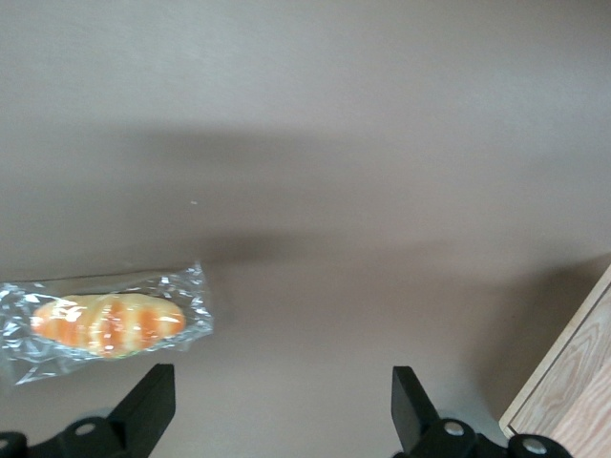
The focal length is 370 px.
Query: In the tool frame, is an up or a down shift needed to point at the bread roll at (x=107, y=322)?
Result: Down.
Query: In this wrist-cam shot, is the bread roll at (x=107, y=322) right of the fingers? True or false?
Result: false
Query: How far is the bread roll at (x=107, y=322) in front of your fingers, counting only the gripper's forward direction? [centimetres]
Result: 19.5 centimetres forward.
